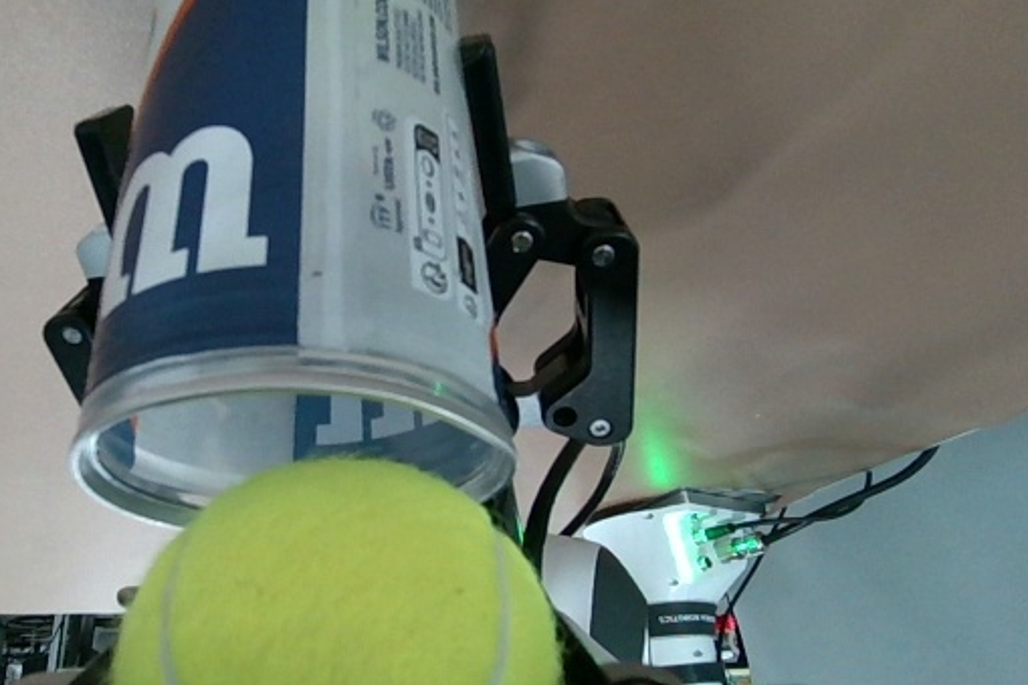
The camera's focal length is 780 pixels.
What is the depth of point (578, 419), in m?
0.206
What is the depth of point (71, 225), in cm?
39.2
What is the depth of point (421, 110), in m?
0.155
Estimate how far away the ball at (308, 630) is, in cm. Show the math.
True span ≈ 6.5 cm
Endpoints: (122, 630), (556, 630)
Span in pixels = 556 − 122 = 434 px
Distance from the camera = focal length × true span ÷ span in pixels = 780 × 6.5 ÷ 434 = 11.7 cm
